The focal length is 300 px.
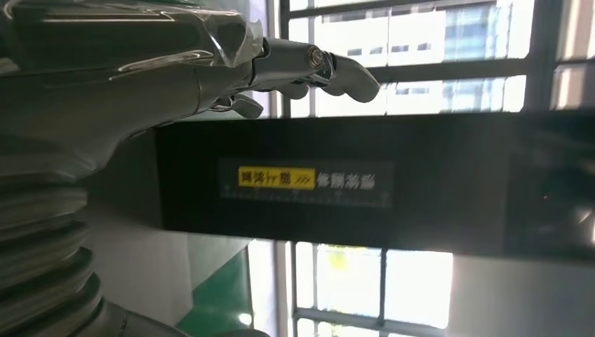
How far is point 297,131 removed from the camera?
0.886 feet
